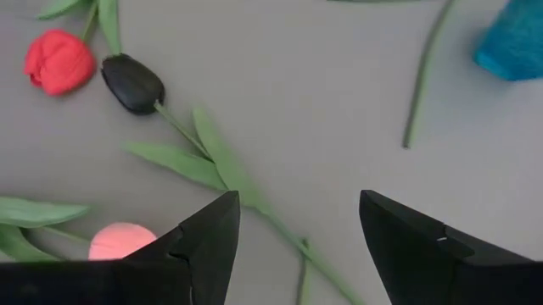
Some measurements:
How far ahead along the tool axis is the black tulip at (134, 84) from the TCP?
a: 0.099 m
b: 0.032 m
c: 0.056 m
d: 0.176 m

a

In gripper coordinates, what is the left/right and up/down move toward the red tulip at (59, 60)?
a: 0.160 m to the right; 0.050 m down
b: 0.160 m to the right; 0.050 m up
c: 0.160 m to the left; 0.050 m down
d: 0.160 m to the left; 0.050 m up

d

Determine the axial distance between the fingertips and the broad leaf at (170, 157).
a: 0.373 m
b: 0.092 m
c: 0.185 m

b

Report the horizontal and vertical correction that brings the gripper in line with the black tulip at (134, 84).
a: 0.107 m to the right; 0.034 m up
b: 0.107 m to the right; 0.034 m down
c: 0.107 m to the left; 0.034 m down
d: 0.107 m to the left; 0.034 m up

d

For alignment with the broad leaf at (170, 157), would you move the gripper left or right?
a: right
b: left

b

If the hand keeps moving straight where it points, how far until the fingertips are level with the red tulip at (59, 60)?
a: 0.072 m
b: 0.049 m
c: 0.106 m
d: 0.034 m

c

